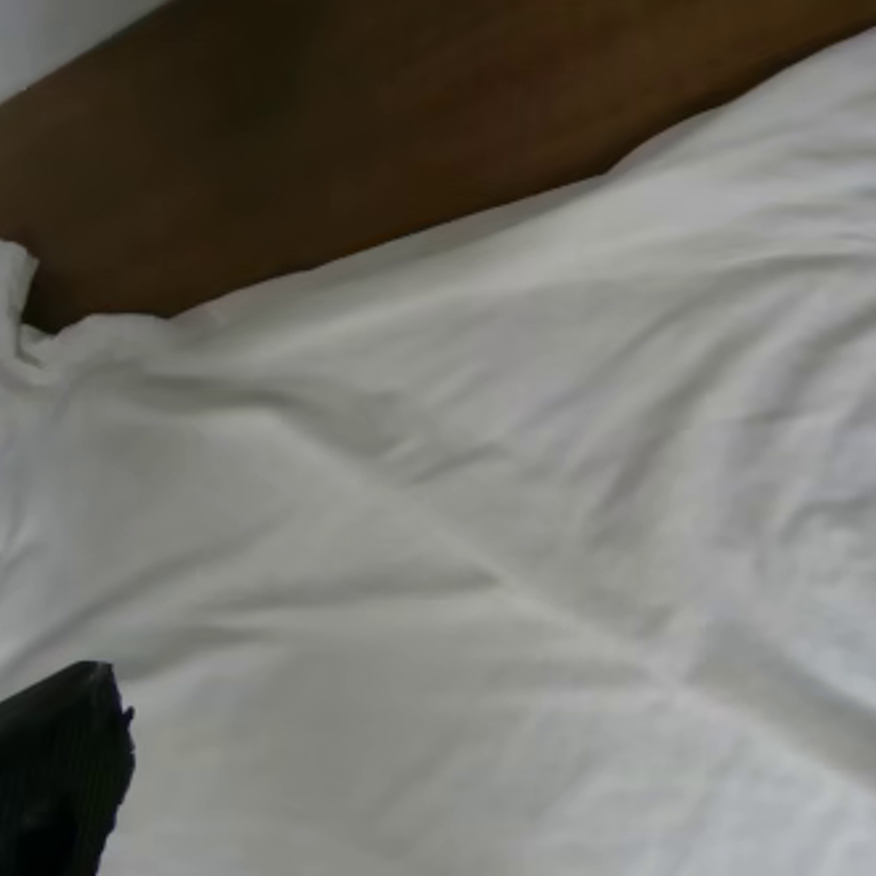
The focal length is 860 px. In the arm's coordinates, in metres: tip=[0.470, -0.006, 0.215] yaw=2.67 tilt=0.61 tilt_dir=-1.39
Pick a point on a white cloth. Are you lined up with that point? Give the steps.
White cloth: pixel (540, 526)
Spot straight below the gripper: (780, 522)
Gap right in the picture ≈ -0.090 m
Gap up in the picture ≈ -0.006 m
Picture right, in the arm's axes = (cos(yaw), sin(yaw)) = (cos(2.67), sin(2.67)) = (-0.891, 0.454)
Picture up, in the arm's axes = (-sin(yaw), cos(yaw)) = (-0.454, -0.891)
Move = gap right * picture right + gap up * picture up = -0.090 * (-0.891, 0.454) + (-0.006) * (-0.454, -0.891) = (0.083, -0.036) m
Target = tip + move = (0.470, -0.006) + (0.083, -0.036) = (0.553, -0.042) m
Distance to move = sqrt(0.083^2 + (-0.036)^2) = 0.090 m
Lined up (within 0.02 m)? 0.090 >= 0.02, so no
